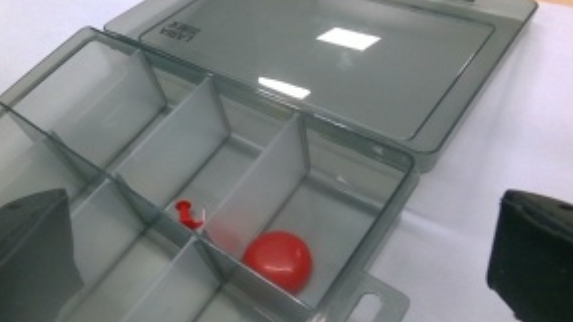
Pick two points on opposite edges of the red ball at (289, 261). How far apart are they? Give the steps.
Real size ≈ 2.6 cm
Edges: (256, 240), (309, 274)
Apparent size = sqrt((309 - 256)^2 + (274 - 240)^2) = 63 px
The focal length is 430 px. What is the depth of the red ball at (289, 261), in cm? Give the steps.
Distance = focal length * real size / apparent size = 430 * 2.6 / 63 = 17.7 cm
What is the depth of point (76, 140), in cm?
21.3
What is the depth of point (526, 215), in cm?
7.2
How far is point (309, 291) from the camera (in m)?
0.17
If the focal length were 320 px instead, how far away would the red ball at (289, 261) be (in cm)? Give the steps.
Distance = focal length * real size / apparent size = 320 * 2.6 / 63 = 13.2 cm
